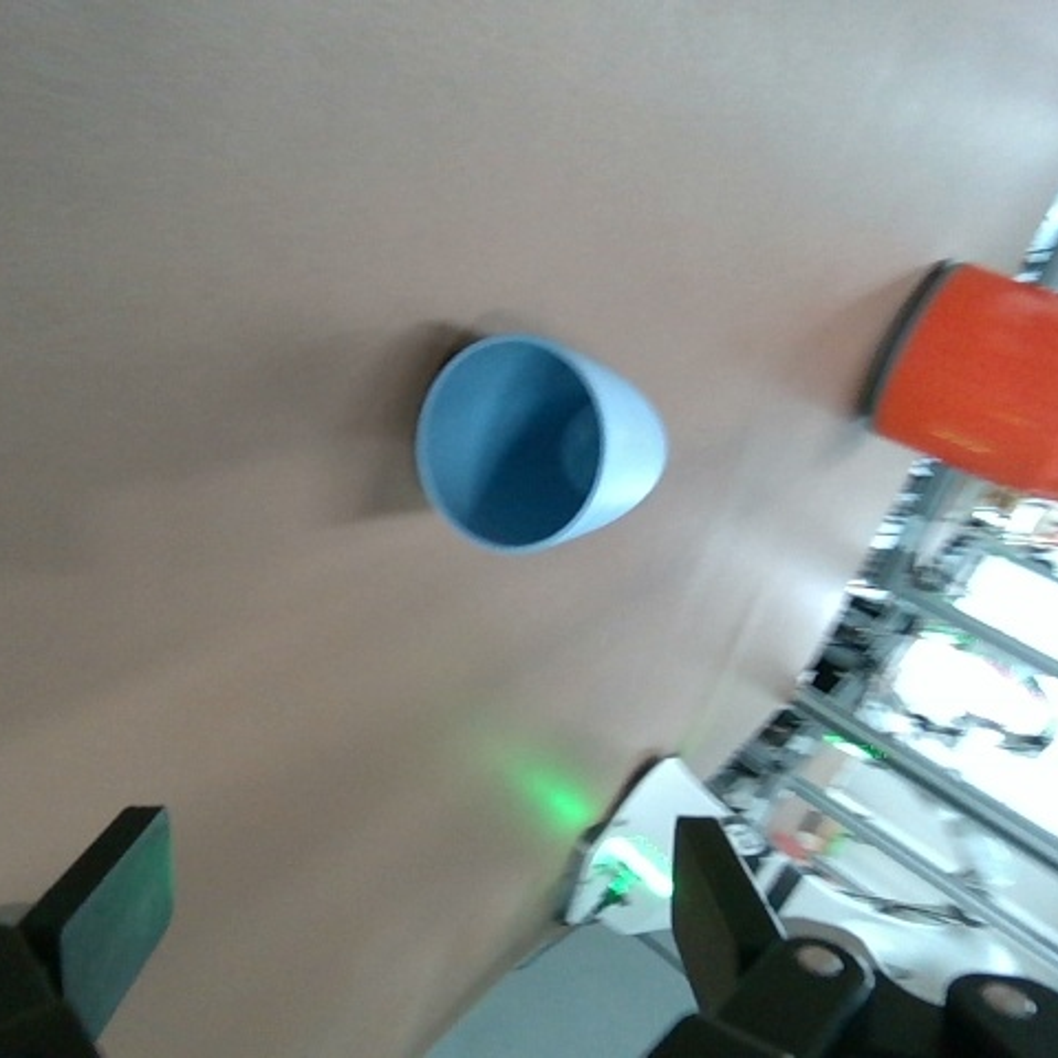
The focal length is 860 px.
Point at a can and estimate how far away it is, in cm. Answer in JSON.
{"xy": [1010, 382], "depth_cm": 72.7}
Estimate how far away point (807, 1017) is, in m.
0.096
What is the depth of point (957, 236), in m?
0.804
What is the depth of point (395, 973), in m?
0.613
